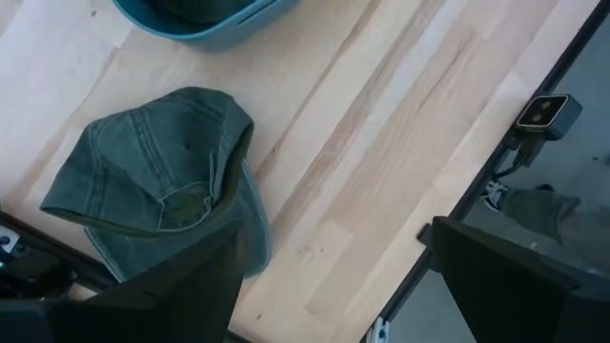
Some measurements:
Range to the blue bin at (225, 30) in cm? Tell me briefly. Close to 23.0 centimeters.
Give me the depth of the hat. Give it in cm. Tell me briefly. About 30.4 centimeters from the camera.
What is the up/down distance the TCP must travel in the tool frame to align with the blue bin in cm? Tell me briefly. Looks like 7.9 centimeters up.
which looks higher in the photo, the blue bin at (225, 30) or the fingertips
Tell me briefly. The blue bin at (225, 30) is higher in the photo.
